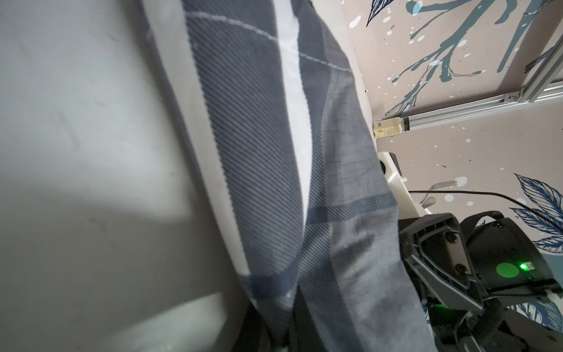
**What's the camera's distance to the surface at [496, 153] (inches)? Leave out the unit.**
24.0

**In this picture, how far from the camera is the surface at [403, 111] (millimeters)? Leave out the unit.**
757

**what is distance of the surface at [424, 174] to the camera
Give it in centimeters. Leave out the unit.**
69.7

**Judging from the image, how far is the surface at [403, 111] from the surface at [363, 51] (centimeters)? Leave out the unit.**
35.8

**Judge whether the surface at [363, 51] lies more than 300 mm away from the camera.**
yes

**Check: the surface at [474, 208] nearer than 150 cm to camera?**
yes

